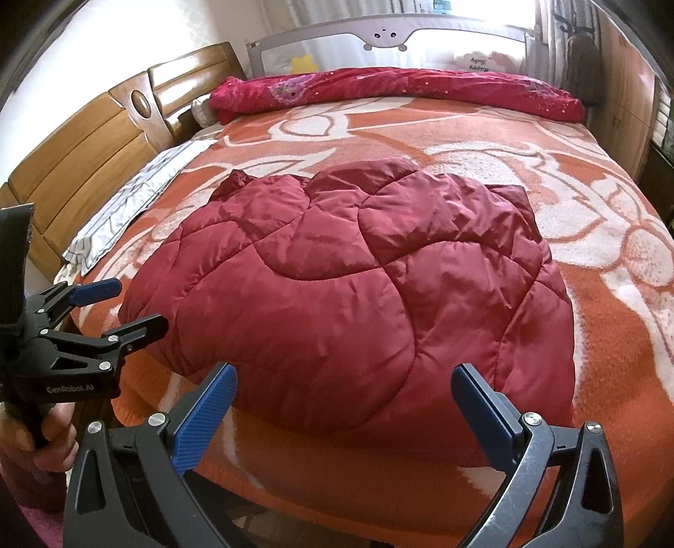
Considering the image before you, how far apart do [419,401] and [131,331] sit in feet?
0.617

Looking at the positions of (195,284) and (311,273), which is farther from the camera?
(195,284)

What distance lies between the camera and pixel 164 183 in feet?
2.292

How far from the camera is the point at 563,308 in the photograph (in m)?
0.157

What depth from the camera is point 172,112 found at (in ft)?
3.052

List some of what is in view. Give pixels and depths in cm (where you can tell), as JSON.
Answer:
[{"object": "pale striped cloth", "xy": [126, 210], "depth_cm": 60.1}, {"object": "grey bed rail", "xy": [383, 36]}]

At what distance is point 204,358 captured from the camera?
189 millimetres

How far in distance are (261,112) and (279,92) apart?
0.449ft

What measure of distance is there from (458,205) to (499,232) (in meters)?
0.048

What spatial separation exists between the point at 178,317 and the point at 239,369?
8.8cm

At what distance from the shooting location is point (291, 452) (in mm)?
218

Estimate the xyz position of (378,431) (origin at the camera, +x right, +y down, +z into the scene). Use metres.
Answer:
(0.024, 0.092, 0.150)

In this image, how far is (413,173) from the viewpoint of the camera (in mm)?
274

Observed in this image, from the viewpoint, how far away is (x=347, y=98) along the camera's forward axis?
2.875ft

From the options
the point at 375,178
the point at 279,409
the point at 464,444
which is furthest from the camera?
the point at 375,178

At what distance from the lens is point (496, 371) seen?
0.488 feet

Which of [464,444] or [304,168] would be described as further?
[304,168]

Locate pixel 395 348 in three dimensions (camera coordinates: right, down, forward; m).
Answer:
(0.034, 0.038, 0.162)
